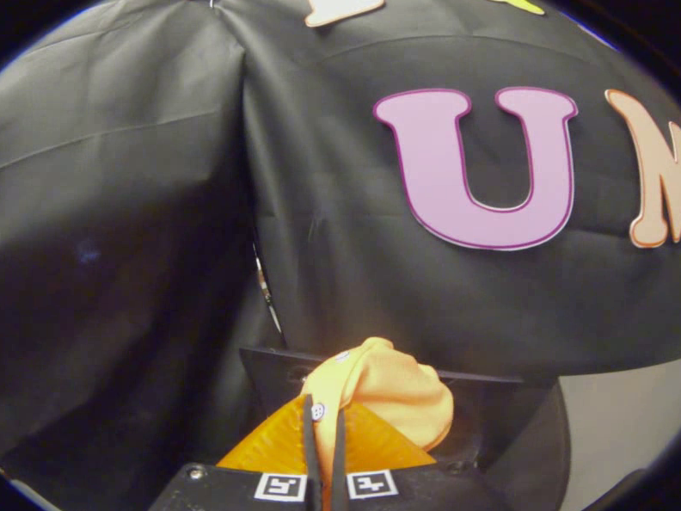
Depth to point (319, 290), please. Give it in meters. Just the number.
0.523
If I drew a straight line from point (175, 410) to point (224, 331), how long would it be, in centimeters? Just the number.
19.5
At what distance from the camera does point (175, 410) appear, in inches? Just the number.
13.9
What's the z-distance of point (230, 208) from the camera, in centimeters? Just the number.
43.0
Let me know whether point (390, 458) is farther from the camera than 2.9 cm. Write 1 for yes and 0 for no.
1
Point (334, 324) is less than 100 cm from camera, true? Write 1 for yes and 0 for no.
1
